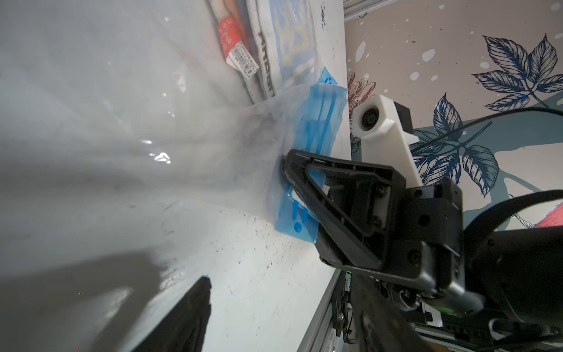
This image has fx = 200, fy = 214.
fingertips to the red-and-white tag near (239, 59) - 13.8 centimeters
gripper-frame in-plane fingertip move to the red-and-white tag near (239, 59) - 2.9 centimeters left, then 9.1 centimeters up
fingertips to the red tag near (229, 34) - 14.9 centimeters
